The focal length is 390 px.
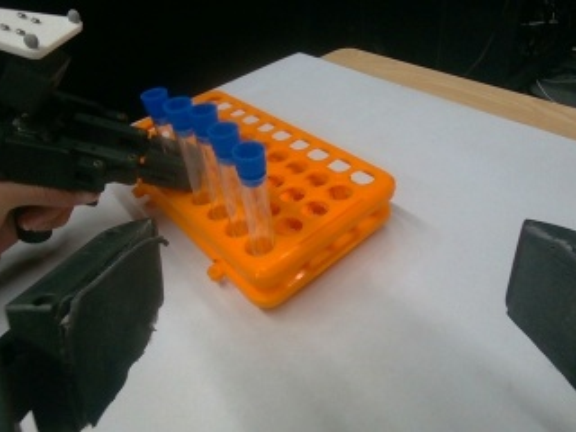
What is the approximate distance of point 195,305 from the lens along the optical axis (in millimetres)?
269

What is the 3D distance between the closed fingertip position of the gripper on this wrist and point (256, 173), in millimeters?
86

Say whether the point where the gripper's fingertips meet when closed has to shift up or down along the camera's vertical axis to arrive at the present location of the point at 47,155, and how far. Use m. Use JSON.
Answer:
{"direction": "up", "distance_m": 0.041}

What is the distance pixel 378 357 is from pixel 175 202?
0.557 ft

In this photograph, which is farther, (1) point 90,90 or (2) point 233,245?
(1) point 90,90

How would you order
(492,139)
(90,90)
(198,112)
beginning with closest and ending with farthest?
(198,112), (492,139), (90,90)

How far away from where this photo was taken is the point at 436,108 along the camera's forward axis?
1.374ft

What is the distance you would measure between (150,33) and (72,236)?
841mm

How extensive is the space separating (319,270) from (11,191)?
197mm

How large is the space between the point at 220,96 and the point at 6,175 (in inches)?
8.73

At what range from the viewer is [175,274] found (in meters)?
0.292

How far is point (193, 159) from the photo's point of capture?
0.244 meters

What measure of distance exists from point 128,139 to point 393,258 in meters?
0.205

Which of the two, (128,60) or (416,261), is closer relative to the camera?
(416,261)

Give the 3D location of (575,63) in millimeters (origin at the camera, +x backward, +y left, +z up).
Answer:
(-1719, -1289, 683)

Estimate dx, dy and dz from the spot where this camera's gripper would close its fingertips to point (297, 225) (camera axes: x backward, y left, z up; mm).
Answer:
(-138, 4, 0)

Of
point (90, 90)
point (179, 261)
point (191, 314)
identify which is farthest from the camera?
point (90, 90)

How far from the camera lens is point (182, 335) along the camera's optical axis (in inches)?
9.93

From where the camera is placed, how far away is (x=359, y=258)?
0.919 ft

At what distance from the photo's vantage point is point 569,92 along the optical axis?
1576mm

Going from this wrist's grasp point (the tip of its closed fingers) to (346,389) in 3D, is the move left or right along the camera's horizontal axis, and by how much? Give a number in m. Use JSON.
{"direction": "right", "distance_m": 0.021}

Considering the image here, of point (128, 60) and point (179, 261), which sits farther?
point (128, 60)

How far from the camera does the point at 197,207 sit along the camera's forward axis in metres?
0.269

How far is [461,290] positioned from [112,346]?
229 millimetres

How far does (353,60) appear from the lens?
59.4cm

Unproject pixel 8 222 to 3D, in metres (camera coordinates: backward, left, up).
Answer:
(-0.274, 0.195, -0.004)

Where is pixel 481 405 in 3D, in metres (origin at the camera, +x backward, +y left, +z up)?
(-0.196, -0.098, -0.097)
